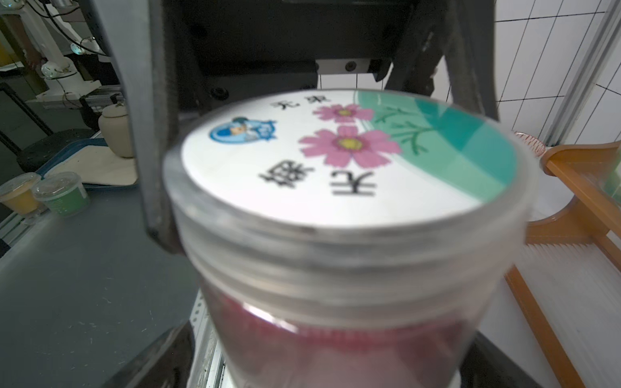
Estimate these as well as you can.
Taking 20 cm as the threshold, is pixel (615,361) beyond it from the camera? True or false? True
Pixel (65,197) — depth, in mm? 580 mm
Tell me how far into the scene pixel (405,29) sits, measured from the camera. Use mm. 102 mm
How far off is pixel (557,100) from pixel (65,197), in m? 1.158 m
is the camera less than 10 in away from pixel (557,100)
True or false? False
